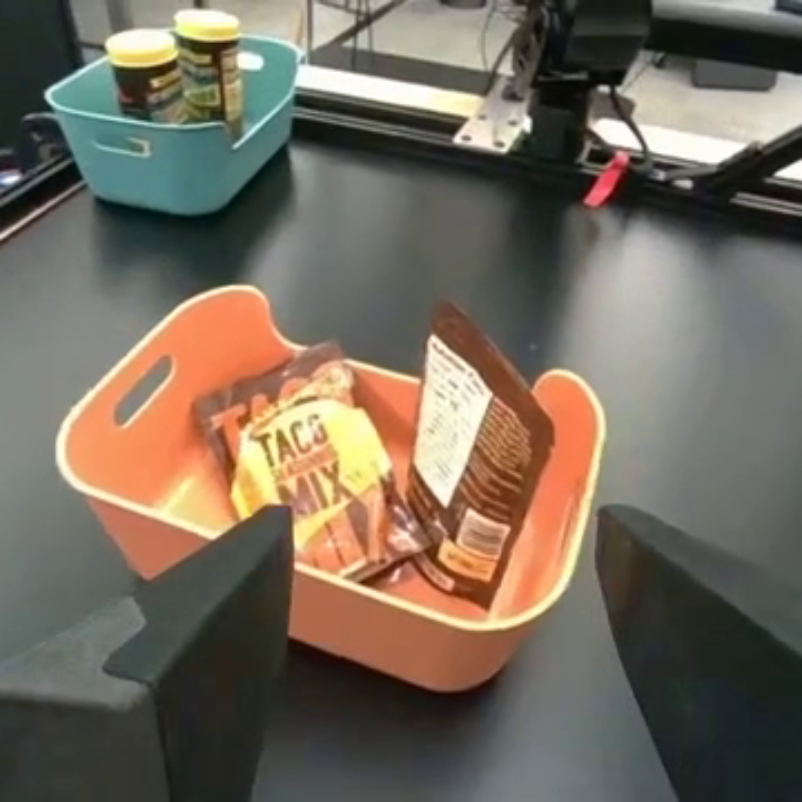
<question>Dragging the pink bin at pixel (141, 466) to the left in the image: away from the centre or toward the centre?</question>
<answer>Away from the centre.</answer>
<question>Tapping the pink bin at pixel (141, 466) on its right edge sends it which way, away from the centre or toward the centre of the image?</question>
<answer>Away from the centre.</answer>
